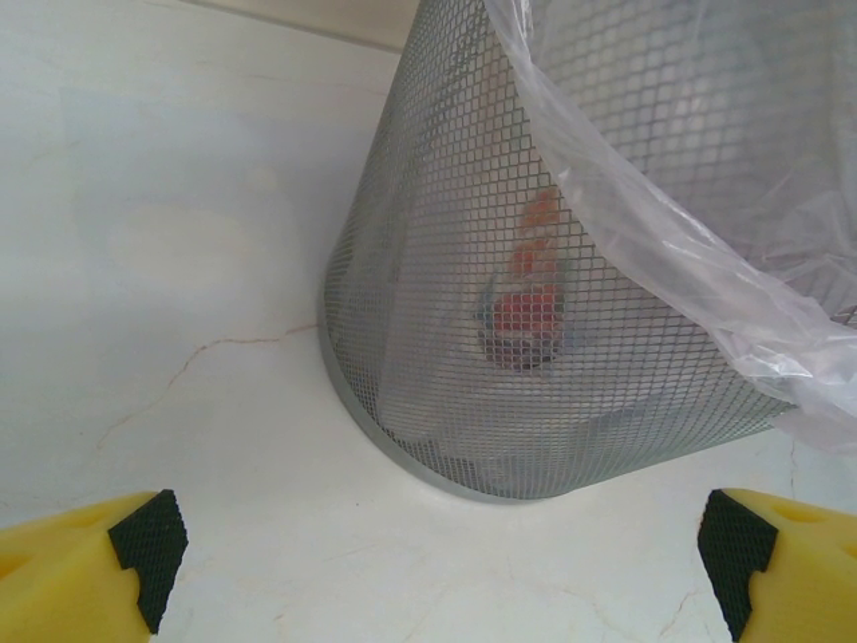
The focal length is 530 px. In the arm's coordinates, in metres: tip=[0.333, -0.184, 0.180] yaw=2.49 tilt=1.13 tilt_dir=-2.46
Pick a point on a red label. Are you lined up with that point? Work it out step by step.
Red label: at (525, 315)
Spot straight below the gripper: (264, 621)
Gap right in the picture ≈ 0.043 m
Gap up in the picture ≈ 0.074 m
Picture right, in the arm's axes = (cos(yaw), sin(yaw)) = (cos(2.49), sin(2.49)) = (-0.795, 0.606)
Picture up, in the arm's axes = (-sin(yaw), cos(yaw)) = (-0.606, -0.795)
Move = gap right · picture right + gap up · picture up = 0.043 · (-0.795, 0.606) + 0.074 · (-0.606, -0.795) = (-0.079, -0.033) m
Target = tip + move = (0.333, -0.184) + (-0.079, -0.033) = (0.254, -0.217) m
Distance to move = √((-0.079)² + (-0.033)²) = 0.086 m
Lined up (within 0.02 m)? 0.086 ≥ 0.02, so no
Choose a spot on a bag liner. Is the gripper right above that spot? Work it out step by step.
Bag liner: at (696, 241)
Spot straight below the gripper: (264, 621)
Gap right in the picture ≈ 0.040 m
Gap up in the picture ≈ 0.050 m
Picture right, in the arm's axes = (cos(yaw), sin(yaw)) = (cos(2.49), sin(2.49)) = (-0.795, 0.606)
Picture up, in the arm's axes = (-sin(yaw), cos(yaw)) = (-0.606, -0.795)
Move = gap right · picture right + gap up · picture up = 0.040 · (-0.795, 0.606) + 0.050 · (-0.606, -0.795) = (-0.062, -0.016) m
Target = tip + move = (0.333, -0.184) + (-0.062, -0.016) = (0.271, -0.200) m
Distance to move = √((-0.062)² + (-0.016)²) = 0.064 m
Lined up (within 0.02 m)? 0.064 ≥ 0.02, so no
